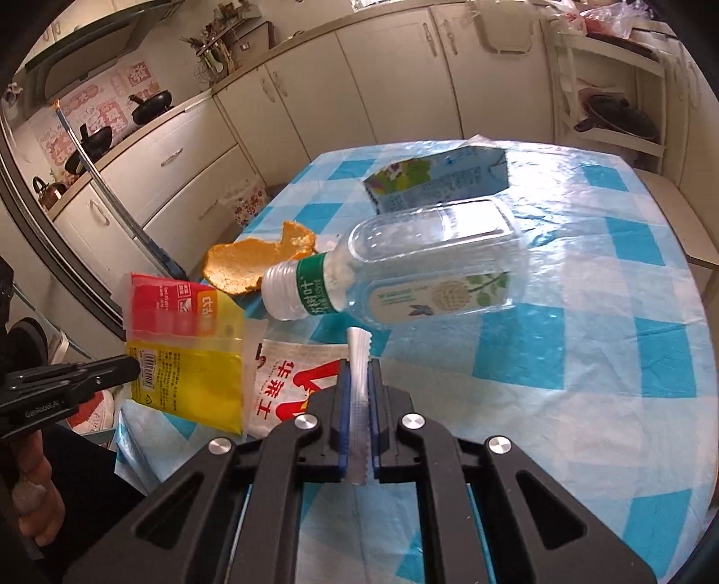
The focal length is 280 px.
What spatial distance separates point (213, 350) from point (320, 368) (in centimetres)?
7.0

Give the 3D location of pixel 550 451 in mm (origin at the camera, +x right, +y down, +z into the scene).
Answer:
(93, 73, 96)

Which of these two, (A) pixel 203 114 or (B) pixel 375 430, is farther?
(A) pixel 203 114

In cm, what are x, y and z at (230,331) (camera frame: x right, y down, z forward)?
(-8.1, 1.9, 16.1)

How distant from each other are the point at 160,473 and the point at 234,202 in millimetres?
1143

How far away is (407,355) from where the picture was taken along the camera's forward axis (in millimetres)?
160

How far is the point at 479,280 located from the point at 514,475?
0.306 feet

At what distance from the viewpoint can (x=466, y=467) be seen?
0.06 m

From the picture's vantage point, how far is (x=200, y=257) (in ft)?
3.81

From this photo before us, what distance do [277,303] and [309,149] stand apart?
1.25m

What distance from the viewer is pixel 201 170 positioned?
107.1 centimetres

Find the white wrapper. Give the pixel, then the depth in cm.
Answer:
(288, 382), 16.2 cm

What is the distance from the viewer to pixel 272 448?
0.209 feet

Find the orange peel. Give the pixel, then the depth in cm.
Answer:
(256, 261), 26.4 cm

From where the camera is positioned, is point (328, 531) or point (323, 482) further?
point (328, 531)

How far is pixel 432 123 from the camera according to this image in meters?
0.88

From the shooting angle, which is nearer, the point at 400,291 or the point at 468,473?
the point at 468,473

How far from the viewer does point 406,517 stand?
100 mm

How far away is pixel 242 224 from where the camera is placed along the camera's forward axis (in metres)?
1.15
